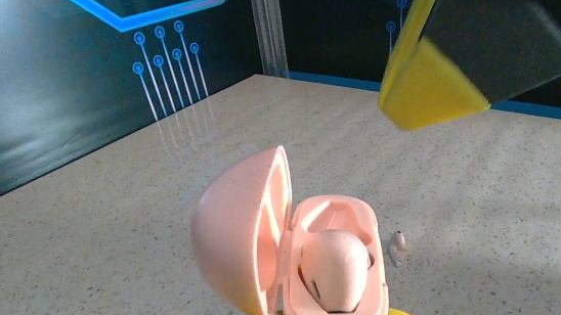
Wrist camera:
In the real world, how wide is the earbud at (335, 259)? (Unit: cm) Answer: 1.3cm or so.
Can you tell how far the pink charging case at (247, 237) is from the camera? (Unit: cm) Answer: It's roughly 6.5cm from the lens.
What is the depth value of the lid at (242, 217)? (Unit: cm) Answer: The camera is 6.9cm from the lid at (242, 217).
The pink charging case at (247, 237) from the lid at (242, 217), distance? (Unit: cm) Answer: Roughly 0.5cm.
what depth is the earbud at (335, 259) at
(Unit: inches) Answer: Estimated at 2.8in.
